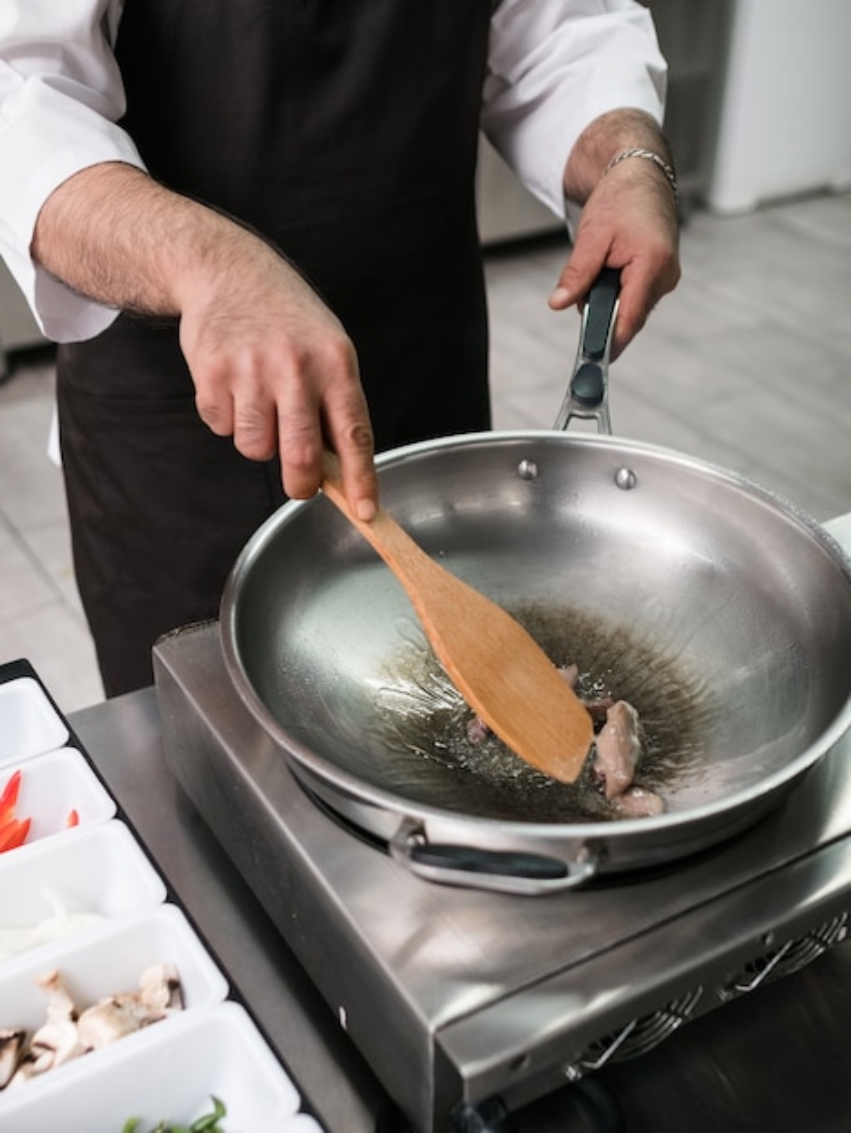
width (the wooden spatula) (meters)	0.05
